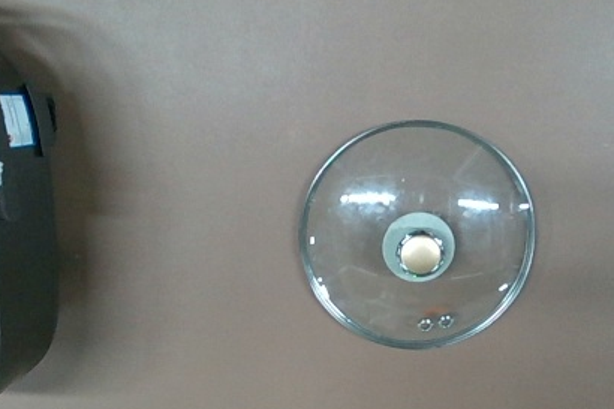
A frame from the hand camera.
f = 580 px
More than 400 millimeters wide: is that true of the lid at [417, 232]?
no

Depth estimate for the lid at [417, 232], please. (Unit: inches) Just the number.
21.9

